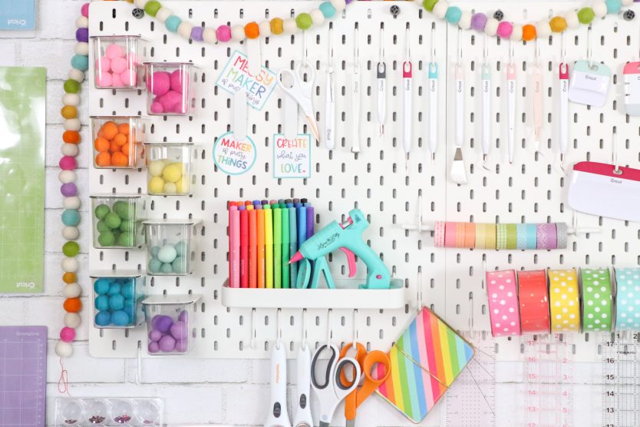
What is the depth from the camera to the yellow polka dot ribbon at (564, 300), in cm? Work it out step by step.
Opposite edges: (563, 269), (565, 331)
Physical span across the line of sight ≈ 12.2 cm
Apparent span = √((565 − 563)² + (331 − 269)²) = 62 px
Focal length ≈ 760 px
Depth = focal length × physical span ÷ apparent span = 760 × 12.2 ÷ 62 = 149.5 cm
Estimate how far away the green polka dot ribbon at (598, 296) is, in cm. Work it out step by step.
Opposite edges: (596, 268), (598, 332)
Physical span across the line of sight ≈ 12.4 cm
Apparent span = √((598 − 596)² + (332 − 268)²) = 64 px
Depth = focal length × physical span ÷ apparent span = 760 × 12.4 ÷ 64 = 147.2 cm
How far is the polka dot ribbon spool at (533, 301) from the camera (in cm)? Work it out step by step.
Opposite edges: (532, 270), (535, 333)
Physical span across the line of sight ≈ 12.3 cm
Apparent span = √((535 − 532)² + (333 − 270)²) = 63 px
Depth = focal length × physical span ÷ apparent span = 760 × 12.3 ÷ 63 = 148.4 cm
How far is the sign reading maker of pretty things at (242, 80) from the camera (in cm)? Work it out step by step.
Opposite edges: (224, 66), (271, 95)
Physical span across the line of sight ≈ 11.6 cm
Apparent span = √((271 − 224)² + (95 − 66)²) = 55 px
Depth = focal length × physical span ÷ apparent span = 760 × 11.6 ÷ 55 = 160.3 cm
